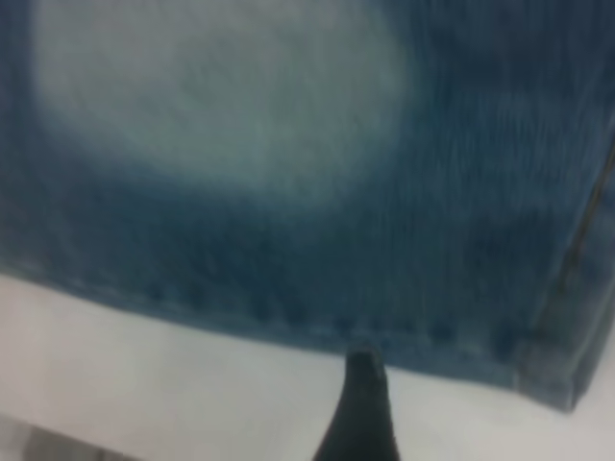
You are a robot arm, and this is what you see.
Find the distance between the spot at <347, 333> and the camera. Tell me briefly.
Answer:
22.5 centimeters from the camera.
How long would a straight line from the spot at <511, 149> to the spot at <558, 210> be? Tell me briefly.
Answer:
Around 2.4 centimeters, point to point.
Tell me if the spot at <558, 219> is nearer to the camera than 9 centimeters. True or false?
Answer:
false
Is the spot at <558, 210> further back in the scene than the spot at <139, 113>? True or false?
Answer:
false
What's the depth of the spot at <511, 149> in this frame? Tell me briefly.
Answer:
Estimated at 18.5 centimeters.
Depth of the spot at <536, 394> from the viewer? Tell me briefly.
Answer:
About 20.5 centimeters.
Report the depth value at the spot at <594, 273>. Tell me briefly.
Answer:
Looks like 18.6 centimeters.
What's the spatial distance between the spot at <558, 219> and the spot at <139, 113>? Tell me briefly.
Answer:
Roughly 15.8 centimeters.
